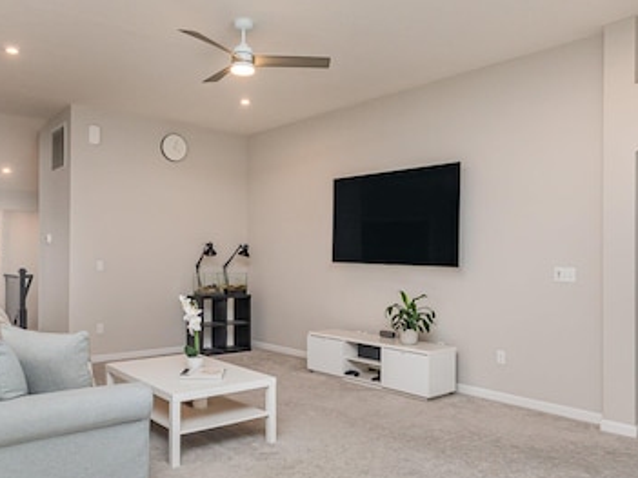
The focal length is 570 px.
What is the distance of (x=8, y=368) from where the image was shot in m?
2.40

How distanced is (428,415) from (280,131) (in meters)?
4.04

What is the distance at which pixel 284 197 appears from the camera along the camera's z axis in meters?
7.05

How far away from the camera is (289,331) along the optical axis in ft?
22.6

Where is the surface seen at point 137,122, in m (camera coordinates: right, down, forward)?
(-2.15, -1.36, 6.56)

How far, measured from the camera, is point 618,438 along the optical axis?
3938 mm

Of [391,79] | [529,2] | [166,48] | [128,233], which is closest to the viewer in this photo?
[529,2]

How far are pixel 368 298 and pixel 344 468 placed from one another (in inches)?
113

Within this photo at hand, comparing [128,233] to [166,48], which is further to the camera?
[128,233]

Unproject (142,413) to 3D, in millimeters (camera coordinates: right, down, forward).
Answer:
(-848, 836, 2638)

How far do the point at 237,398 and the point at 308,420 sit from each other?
0.75 metres

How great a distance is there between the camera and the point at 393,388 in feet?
16.6

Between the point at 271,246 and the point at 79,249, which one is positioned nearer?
the point at 79,249

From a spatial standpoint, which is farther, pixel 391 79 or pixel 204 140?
pixel 204 140

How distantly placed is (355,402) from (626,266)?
2250 millimetres

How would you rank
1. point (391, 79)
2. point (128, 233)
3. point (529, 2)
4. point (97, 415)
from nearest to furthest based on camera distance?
point (97, 415)
point (529, 2)
point (391, 79)
point (128, 233)

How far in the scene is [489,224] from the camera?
4.98 meters

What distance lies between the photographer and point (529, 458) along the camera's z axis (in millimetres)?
3504

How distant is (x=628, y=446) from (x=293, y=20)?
3.59 m

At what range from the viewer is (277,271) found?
23.3ft

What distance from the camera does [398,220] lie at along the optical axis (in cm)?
558

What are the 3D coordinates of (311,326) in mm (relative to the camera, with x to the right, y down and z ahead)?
(-103, 1027, 6616)

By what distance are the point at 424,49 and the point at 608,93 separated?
135 centimetres
